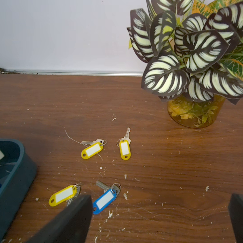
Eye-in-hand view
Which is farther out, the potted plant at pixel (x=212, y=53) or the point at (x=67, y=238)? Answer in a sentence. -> The potted plant at pixel (x=212, y=53) is further.
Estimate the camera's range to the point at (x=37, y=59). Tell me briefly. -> Roughly 63.8 cm from the viewpoint.
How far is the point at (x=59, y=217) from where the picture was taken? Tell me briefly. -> Somewhere near 7.9 cm.
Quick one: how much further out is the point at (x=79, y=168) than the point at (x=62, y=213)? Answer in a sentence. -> That's about 28.5 cm.
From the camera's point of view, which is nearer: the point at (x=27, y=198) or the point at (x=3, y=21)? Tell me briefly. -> The point at (x=27, y=198).
